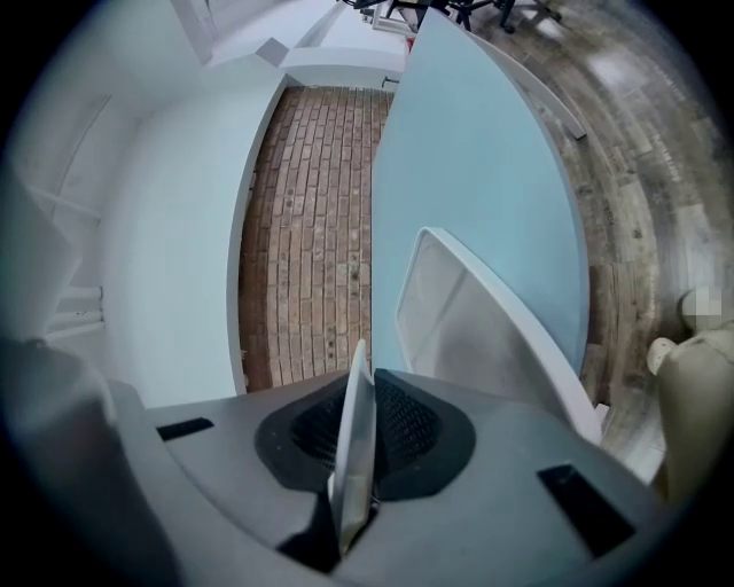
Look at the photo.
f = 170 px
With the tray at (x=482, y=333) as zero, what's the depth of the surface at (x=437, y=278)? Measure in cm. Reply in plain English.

The surface at (x=437, y=278) is farther by 8.6 centimeters.

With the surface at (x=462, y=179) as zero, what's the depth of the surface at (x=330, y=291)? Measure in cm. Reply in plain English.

The surface at (x=330, y=291) is farther by 68.4 centimeters.

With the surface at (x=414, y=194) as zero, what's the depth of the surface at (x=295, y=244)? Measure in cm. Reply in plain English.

The surface at (x=295, y=244) is farther by 49.7 centimeters.

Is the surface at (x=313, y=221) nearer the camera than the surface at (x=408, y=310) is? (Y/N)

N

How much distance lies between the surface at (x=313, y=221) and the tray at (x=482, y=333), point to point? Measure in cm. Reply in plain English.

93.5 centimeters

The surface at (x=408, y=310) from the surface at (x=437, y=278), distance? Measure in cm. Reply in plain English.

12.1 centimeters or so.

